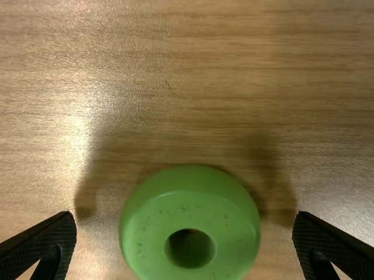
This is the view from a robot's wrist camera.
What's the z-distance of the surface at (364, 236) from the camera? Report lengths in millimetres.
98

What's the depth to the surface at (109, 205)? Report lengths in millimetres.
97

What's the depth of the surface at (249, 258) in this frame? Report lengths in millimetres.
79

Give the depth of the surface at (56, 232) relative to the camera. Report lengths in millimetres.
82

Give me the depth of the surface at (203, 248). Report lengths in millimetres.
84

